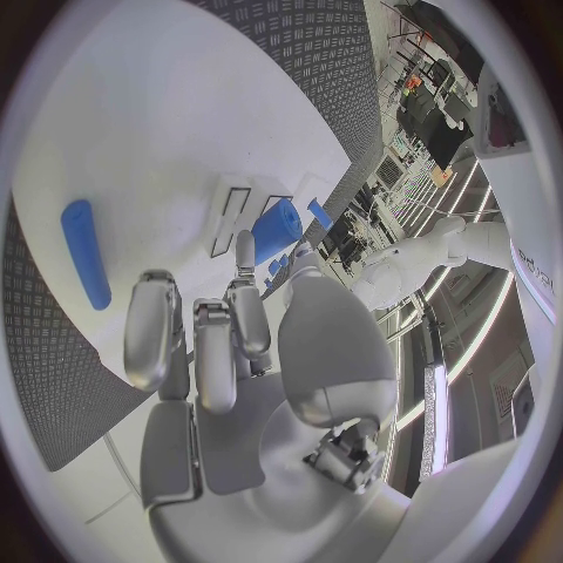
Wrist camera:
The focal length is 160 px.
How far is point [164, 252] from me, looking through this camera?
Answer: 3.9in.
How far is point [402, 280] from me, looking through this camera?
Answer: 11.4in.
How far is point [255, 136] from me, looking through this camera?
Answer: 3.5in.
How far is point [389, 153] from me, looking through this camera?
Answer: 59.3in.
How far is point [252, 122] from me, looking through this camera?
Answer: 3.2in.
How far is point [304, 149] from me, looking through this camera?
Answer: 5.4in.
